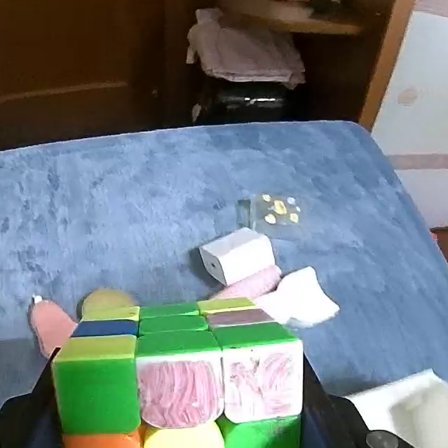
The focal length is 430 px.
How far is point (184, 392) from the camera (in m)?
0.092
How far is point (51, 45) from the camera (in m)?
1.235
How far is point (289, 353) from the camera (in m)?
0.092
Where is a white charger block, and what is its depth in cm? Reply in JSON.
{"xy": [238, 255], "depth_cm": 38.6}
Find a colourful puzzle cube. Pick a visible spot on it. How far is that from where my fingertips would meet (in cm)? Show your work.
Where the fingertips would meet: pixel (174, 360), depth ≈ 13.1 cm
Colourful puzzle cube: pixel (175, 366), depth ≈ 9.2 cm
Forward = object depth - fingertip depth = 9.2 - 13.1 = -3.9 cm
Right of the fingertips ≈ 0.0 cm
Down from the fingertips ≈ -0.9 cm
Total distance = √(forward² + right² + down²) = √((-3.9)² + 0.0² + (-0.9)²) = 4.0 cm
